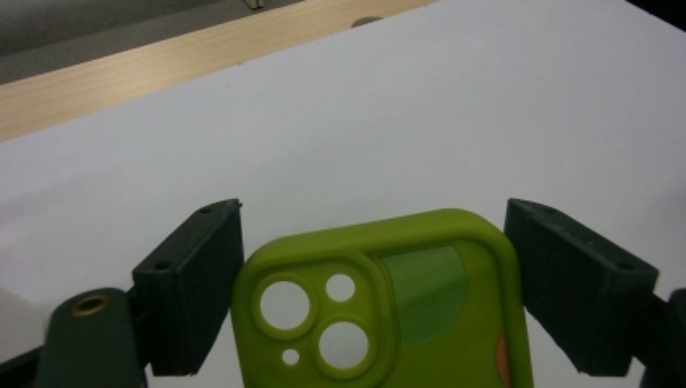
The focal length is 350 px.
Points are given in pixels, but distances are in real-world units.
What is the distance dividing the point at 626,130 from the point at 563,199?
4.00 inches

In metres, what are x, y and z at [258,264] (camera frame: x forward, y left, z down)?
(0.087, 0.021, 0.017)

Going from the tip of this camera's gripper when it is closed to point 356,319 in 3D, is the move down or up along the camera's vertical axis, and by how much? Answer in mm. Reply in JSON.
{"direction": "down", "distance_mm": 23}

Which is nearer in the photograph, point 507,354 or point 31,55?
point 507,354

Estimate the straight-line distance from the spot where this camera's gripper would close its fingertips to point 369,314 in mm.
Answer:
35

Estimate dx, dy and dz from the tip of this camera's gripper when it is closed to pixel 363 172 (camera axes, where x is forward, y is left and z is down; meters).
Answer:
(0.127, -0.005, -0.023)

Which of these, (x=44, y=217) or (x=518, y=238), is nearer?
(x=518, y=238)

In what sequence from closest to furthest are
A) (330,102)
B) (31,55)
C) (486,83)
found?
(330,102) → (486,83) → (31,55)

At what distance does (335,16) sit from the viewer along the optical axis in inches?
14.84

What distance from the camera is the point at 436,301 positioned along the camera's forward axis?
8.5cm

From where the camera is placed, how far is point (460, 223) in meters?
0.084

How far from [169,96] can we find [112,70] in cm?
9.6

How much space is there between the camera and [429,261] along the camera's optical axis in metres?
0.085

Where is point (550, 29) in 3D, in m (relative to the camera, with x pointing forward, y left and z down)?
(0.345, -0.206, -0.164)

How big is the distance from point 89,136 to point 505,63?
0.343 m

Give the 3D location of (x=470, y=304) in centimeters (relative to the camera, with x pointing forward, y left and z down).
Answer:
(8.4, -3.1, 2.7)

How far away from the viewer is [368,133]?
261 millimetres

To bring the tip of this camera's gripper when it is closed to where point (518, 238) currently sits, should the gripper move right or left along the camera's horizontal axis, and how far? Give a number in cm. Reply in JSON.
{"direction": "right", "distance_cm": 3.5}

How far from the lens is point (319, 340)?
0.088m

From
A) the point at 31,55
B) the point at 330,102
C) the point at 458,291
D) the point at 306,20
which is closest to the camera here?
the point at 458,291

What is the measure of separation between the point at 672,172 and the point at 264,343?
31.5 centimetres

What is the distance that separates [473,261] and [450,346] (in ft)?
0.071

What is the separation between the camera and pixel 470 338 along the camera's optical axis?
8.5 centimetres

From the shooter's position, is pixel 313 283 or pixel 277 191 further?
pixel 277 191

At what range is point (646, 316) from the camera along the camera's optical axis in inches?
2.45

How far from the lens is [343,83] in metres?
0.292

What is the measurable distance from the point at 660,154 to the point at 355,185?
0.237 metres
